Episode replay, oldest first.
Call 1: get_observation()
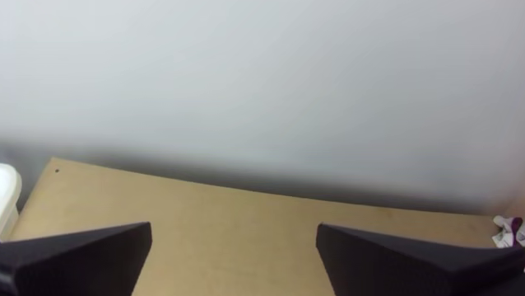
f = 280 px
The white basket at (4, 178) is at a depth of 285 millimeters.
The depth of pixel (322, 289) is 343 millimeters.
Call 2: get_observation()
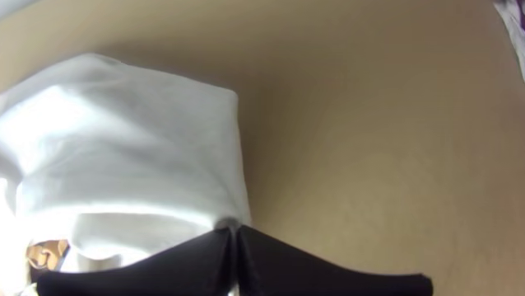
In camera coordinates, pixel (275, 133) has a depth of 273 millimeters.
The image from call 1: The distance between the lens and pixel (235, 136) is 506 millimeters.
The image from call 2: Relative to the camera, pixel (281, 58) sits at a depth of 292 millimeters.
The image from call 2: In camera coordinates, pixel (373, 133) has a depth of 287 millimeters.
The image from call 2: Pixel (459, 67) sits 332 millimeters from the camera.
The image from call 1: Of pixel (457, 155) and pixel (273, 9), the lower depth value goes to pixel (273, 9).
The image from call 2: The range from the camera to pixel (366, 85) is 298 millimeters.
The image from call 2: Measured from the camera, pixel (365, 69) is 303 millimeters away.
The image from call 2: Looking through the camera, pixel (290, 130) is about 275 millimeters away.
